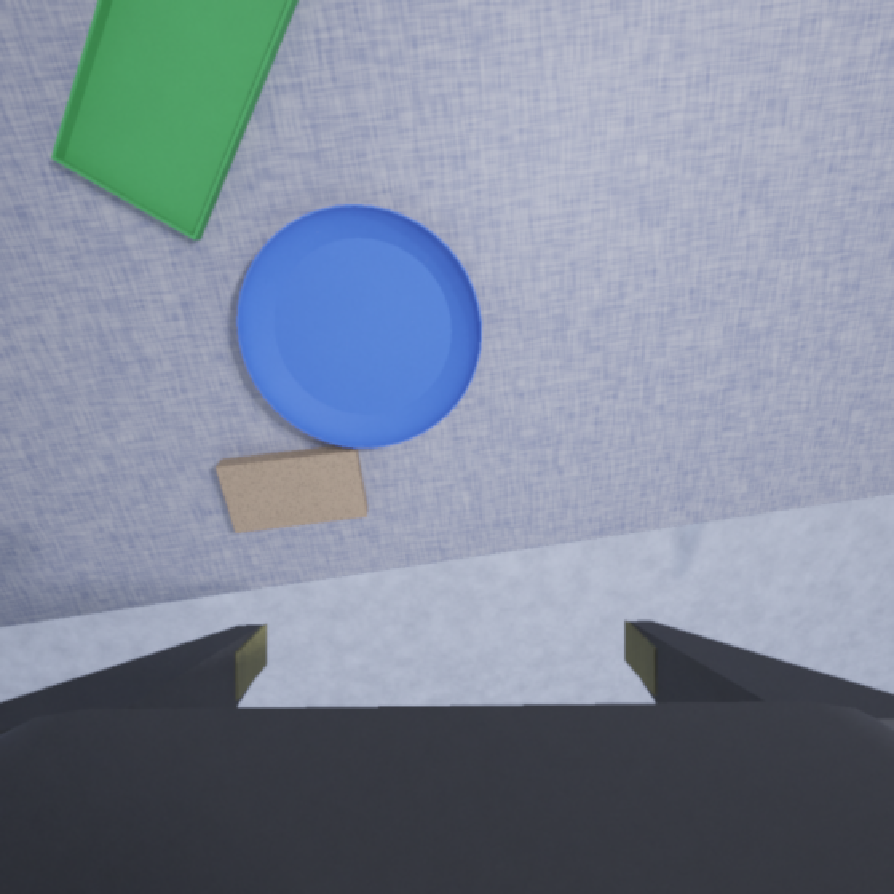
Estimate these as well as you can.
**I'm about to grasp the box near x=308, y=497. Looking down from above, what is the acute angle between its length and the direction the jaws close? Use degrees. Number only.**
5

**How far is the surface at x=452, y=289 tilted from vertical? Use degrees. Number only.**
56

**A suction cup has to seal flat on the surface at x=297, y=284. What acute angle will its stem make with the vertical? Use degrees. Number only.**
0

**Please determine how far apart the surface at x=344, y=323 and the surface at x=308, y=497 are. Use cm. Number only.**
14

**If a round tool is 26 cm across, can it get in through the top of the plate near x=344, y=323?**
No

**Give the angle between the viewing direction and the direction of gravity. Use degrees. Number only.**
24

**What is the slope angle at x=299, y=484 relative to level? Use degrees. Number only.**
0

